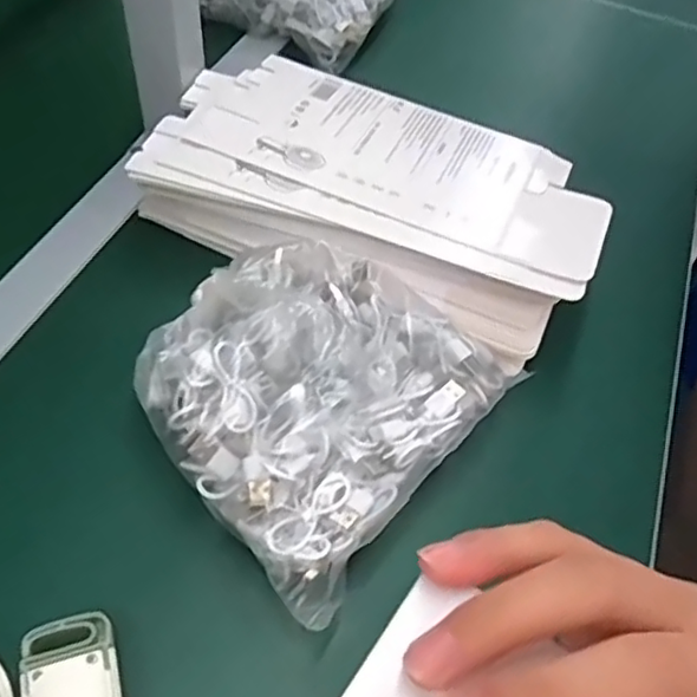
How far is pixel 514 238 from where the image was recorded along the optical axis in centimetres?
46.2

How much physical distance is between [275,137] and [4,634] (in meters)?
0.346

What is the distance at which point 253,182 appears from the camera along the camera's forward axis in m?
0.472

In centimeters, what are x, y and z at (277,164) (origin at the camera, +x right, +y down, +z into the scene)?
(-4.8, -12.3, 48.4)

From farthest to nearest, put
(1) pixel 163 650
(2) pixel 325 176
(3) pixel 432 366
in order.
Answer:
(2) pixel 325 176
(3) pixel 432 366
(1) pixel 163 650

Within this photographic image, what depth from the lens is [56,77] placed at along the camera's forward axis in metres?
0.771

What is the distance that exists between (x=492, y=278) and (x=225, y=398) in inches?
7.20

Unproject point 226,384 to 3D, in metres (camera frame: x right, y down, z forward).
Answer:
(-0.064, 0.019, 0.379)

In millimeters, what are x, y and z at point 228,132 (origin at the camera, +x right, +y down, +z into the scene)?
(-83, -150, 502)

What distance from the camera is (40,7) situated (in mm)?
741

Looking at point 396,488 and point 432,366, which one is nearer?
point 396,488

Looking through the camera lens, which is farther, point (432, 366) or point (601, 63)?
point (601, 63)

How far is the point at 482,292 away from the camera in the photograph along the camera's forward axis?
45.4cm

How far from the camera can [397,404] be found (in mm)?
394

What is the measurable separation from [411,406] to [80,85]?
58.7 centimetres

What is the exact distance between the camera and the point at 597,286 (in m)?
0.502

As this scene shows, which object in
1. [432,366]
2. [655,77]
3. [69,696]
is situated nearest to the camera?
[69,696]

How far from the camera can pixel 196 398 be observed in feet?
1.237

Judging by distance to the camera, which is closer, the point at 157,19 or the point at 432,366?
the point at 432,366

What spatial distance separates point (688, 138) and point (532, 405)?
51.8 cm

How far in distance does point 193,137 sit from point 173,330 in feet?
0.528

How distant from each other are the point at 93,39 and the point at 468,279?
1.763ft

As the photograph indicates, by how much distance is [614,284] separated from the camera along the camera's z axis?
1.667 ft
